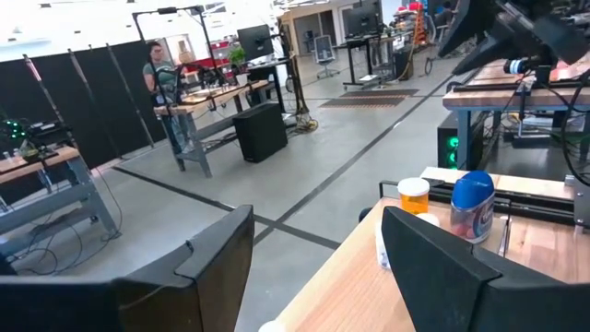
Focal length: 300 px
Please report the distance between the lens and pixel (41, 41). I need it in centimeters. 384.0 cm
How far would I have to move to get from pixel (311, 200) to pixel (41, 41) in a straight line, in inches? 162.6 in
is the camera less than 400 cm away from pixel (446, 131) yes
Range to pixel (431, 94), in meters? 4.828 m
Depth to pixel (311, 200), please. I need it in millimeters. 2633 mm
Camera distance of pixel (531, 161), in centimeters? 225.7 cm
